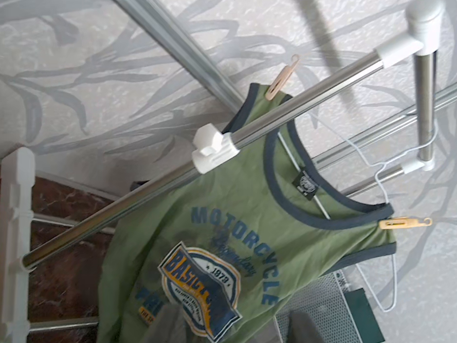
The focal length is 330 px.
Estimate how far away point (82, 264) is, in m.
0.62
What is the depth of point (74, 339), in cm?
54.5
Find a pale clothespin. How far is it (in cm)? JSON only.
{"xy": [287, 70], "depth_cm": 50.9}
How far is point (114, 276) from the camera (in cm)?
58.9
